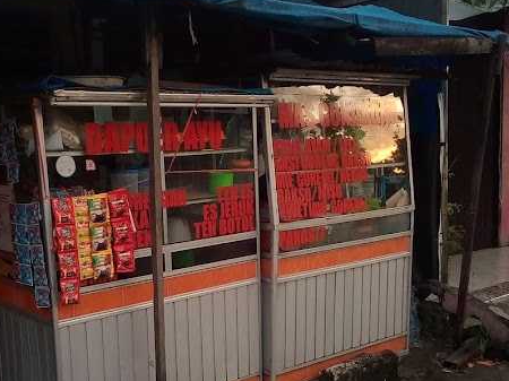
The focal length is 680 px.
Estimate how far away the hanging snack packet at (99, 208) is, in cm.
417.2
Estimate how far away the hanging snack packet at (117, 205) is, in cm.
428.5
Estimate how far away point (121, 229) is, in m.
4.297
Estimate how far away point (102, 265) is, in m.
4.223
